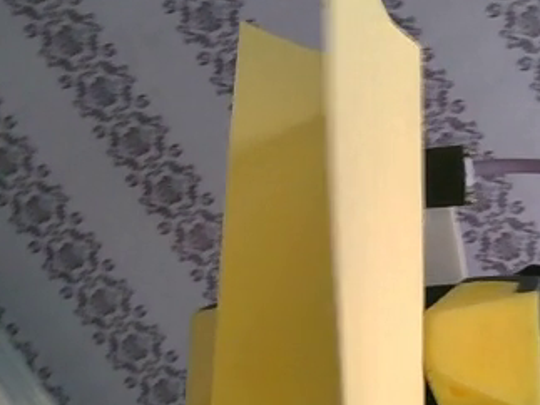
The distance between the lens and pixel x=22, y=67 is 71.9 centimeters.
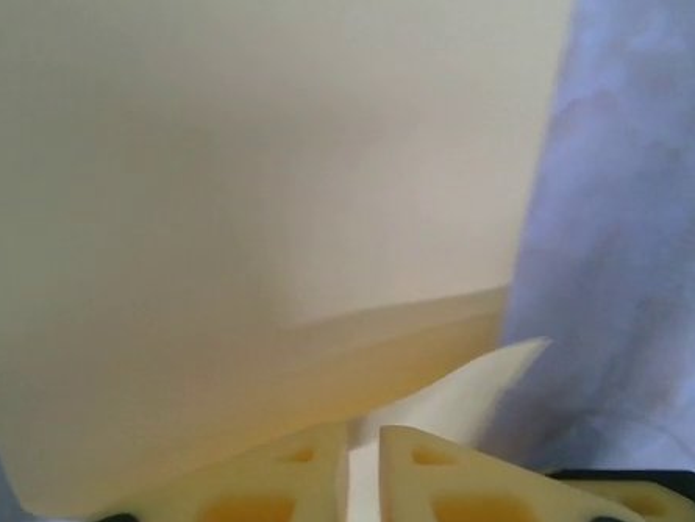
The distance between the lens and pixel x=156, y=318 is 8.8 centimeters.
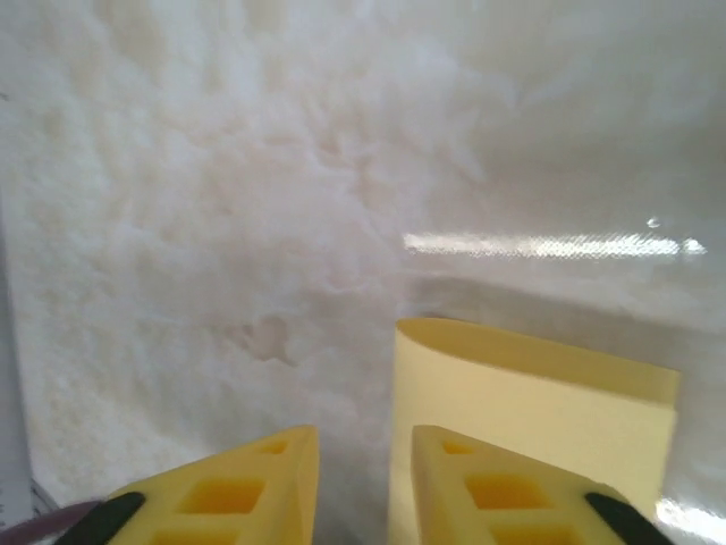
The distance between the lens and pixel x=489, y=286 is 16.4 centimeters.
